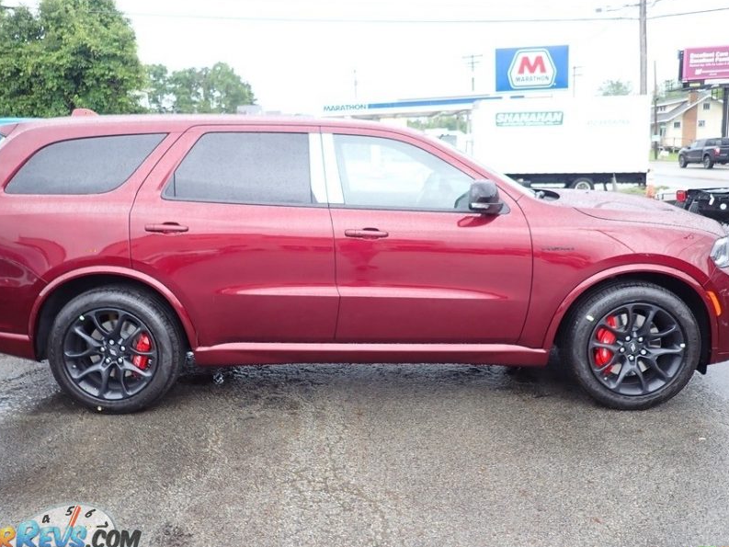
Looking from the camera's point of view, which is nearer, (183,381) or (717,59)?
(183,381)

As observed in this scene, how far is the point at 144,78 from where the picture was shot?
63.8 ft

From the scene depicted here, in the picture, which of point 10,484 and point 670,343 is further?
point 670,343

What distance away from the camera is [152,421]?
3850 millimetres

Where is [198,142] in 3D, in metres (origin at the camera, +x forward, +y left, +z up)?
(3.88, 1.03, 0.81)

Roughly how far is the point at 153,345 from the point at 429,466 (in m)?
1.79

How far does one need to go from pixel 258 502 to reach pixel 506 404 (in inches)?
71.5

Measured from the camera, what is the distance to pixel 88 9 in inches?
739

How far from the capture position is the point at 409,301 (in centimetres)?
380

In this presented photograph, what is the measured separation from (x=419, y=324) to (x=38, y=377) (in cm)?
284

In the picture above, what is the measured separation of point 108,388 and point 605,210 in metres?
3.27

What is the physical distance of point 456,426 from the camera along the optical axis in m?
3.81

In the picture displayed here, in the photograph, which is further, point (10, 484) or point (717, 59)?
point (717, 59)

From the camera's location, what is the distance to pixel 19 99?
18.3m

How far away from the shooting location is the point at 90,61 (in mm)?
17981

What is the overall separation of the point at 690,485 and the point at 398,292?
178 centimetres

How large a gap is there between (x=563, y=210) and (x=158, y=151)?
2502 mm

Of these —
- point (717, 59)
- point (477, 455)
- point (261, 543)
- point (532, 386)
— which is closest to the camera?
point (261, 543)

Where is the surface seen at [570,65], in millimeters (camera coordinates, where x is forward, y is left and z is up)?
(31109, -10025, 10129)

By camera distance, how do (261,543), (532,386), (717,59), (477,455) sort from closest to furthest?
(261,543) < (477,455) < (532,386) < (717,59)

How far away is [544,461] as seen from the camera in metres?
3.41

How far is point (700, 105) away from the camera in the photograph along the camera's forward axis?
219 feet

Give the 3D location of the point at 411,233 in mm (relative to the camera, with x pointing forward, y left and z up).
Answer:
(3751, -275, 239)
